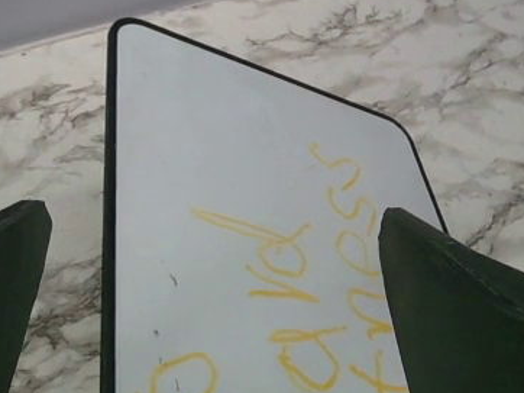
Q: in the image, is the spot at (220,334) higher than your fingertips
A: No.
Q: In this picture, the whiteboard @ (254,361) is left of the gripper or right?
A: Looks like right.
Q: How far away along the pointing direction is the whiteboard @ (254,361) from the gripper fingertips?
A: 23 millimetres in the pointing direction.
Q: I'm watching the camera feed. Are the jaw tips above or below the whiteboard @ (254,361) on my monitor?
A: In the picture, the jaw tips are above the whiteboard @ (254,361).
